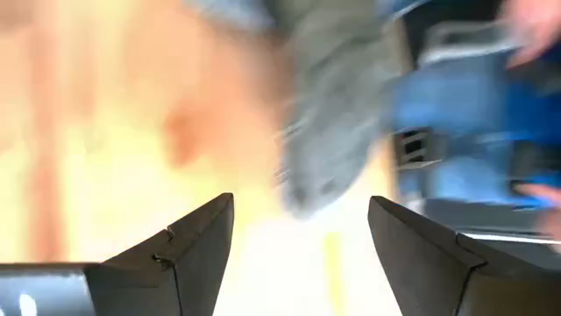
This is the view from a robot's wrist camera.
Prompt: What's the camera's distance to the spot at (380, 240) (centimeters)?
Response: Its depth is about 9.6 centimeters.

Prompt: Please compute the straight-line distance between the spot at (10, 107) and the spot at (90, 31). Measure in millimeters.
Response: Close to 59 millimeters.

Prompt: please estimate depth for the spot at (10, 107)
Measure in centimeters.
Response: I'd estimate 13.7 centimeters.

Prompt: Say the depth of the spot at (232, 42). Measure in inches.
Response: Roughly 8.9 inches.

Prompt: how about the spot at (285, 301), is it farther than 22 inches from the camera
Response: no

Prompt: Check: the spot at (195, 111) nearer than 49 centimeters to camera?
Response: yes

